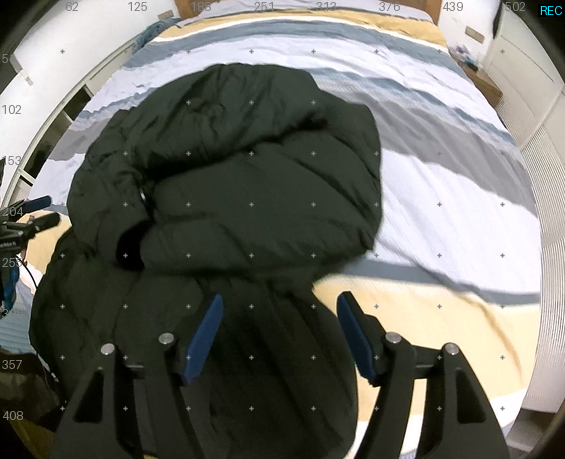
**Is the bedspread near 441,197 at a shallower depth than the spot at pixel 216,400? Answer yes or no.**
no

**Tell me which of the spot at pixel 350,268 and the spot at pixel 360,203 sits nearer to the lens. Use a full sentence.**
From the camera's viewpoint, the closer of the spot at pixel 350,268 and the spot at pixel 360,203 is the spot at pixel 360,203.

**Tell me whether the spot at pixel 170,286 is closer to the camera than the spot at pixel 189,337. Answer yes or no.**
no

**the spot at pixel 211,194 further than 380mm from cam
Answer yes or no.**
no

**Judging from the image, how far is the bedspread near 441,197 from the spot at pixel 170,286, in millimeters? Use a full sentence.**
The bedspread near 441,197 and the spot at pixel 170,286 sit about 360mm from each other.

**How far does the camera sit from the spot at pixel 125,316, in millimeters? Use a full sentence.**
The depth of the spot at pixel 125,316 is 177mm.

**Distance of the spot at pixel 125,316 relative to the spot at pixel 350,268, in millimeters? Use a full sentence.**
The spot at pixel 350,268 and the spot at pixel 125,316 sit about 252mm from each other.

